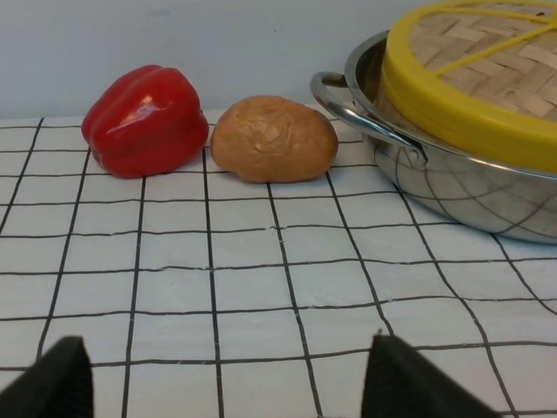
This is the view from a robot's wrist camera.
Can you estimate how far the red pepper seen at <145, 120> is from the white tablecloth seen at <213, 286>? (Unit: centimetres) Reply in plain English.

Straight line: 14.3 centimeters.

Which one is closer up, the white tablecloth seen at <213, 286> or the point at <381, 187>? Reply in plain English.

That's the white tablecloth seen at <213, 286>.

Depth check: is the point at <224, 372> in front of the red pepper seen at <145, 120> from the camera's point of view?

yes

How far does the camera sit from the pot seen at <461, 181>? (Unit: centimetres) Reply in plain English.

The camera is 41.4 centimeters from the pot seen at <461, 181>.

